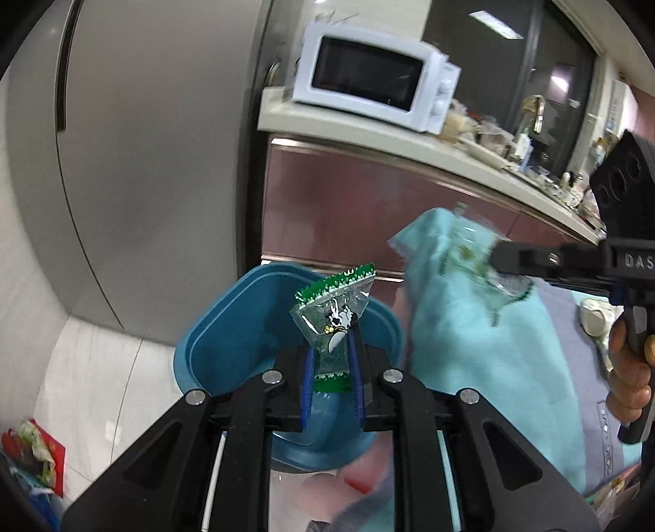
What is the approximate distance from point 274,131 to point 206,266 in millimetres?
356

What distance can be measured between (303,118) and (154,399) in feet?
3.426

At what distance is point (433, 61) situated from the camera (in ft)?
1.498

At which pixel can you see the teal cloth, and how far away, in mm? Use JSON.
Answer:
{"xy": [470, 327], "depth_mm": 220}

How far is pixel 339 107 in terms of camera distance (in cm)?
59.1

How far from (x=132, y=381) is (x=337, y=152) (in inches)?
42.90

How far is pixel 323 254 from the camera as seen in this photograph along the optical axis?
2.230ft

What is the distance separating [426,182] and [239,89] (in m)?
0.448

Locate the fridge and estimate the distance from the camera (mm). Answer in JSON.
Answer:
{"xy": [143, 164], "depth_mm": 385}

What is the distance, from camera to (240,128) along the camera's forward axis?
0.380 meters

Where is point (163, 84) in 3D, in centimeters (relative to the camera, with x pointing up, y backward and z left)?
(32.5, -29.0, 29.7)

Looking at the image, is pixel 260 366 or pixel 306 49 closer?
pixel 260 366

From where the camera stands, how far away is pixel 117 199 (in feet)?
1.385

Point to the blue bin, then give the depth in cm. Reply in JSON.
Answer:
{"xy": [229, 327], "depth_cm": 26.9}

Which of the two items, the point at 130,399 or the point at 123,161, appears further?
the point at 130,399

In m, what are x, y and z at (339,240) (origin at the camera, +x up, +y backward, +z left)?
(0.064, -0.650, -0.030)

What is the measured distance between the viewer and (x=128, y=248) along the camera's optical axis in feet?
1.684

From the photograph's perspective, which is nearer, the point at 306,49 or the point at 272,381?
the point at 272,381

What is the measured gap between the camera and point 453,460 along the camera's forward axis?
5.2cm

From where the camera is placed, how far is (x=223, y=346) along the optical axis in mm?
264
